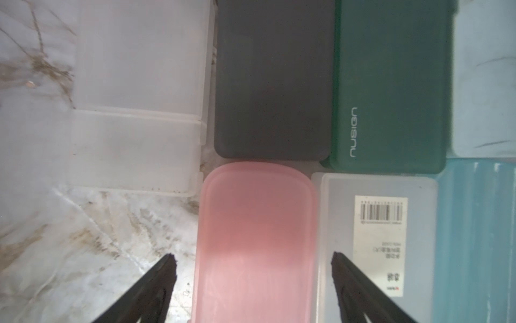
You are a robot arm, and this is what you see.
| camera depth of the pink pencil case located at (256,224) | 11.2 centimetres. |
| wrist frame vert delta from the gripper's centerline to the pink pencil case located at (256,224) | 0.5 centimetres up. |
